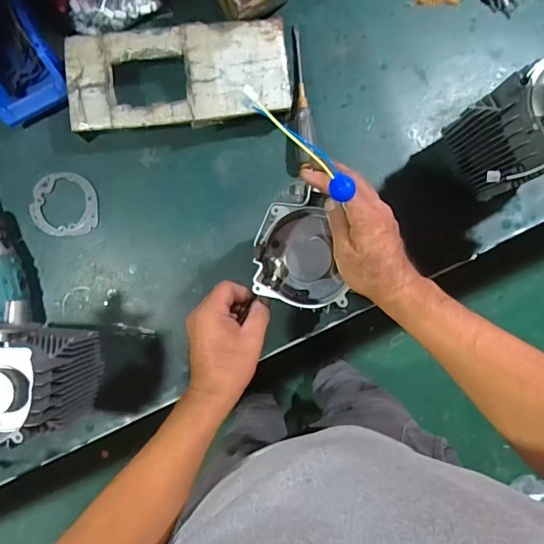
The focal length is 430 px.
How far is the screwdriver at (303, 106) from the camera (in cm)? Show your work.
Opposite edges: (297, 26), (301, 167)
Actual span parallel to the image plane ≈ 21.7 cm
Span in the image = √((301 − 297)² + (167 − 26)²) = 141 px
Depth = focal length × actual span / span in the image = 430 × 21.7 / 141 = 66.2 cm
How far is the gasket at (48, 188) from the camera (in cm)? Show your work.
Opposite edges: (28, 207), (98, 206)
Actual span parallel to the image plane ≈ 11.1 cm
Span in the image = √((98 − 28)² + (207 − 206)²) = 70 px
Depth = focal length × actual span / span in the image = 430 × 11.1 / 70 = 68.2 cm
